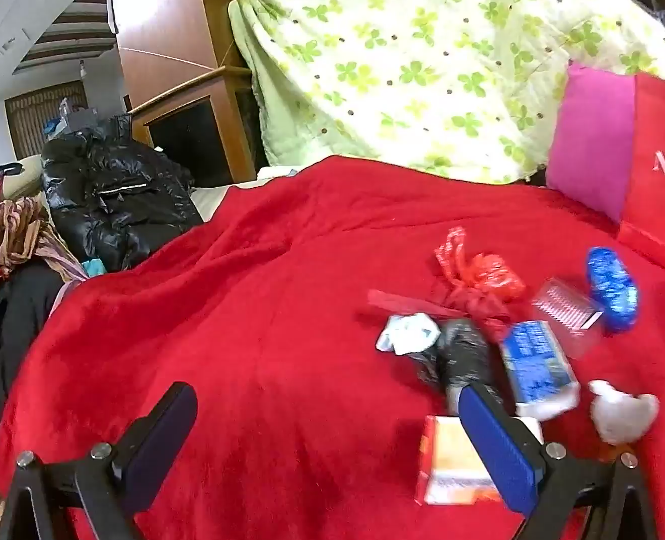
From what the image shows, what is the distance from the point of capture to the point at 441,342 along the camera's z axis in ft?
0.866

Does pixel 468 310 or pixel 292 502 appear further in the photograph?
pixel 468 310

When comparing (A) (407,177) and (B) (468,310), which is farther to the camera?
(A) (407,177)

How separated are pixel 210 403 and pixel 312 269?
26.0cm

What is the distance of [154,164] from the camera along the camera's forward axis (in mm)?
726

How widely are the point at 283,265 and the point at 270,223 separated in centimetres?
13.0

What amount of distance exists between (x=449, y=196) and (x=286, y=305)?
1.513ft

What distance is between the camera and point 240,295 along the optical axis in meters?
0.457

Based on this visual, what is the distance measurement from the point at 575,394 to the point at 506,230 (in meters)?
0.361

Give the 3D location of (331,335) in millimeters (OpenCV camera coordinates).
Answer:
(-1, 76, 351)

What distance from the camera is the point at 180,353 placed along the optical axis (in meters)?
0.368

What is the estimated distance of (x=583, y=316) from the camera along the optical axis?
0.225m

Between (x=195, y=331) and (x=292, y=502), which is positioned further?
(x=195, y=331)

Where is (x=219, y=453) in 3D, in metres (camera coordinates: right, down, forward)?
(-0.107, 0.171, 0.240)

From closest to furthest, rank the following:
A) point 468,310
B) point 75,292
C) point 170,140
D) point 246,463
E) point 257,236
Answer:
1. point 246,463
2. point 468,310
3. point 75,292
4. point 257,236
5. point 170,140

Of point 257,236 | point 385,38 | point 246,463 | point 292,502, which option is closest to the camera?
point 292,502

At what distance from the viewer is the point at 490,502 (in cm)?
15.9

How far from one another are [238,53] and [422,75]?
64.3 cm

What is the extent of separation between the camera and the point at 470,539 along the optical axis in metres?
0.140

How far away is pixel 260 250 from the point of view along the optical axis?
1.777 ft

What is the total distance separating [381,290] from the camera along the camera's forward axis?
0.411 metres

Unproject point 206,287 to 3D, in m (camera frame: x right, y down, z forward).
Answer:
(-0.199, 0.025, 0.460)

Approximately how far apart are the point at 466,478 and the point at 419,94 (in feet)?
3.392
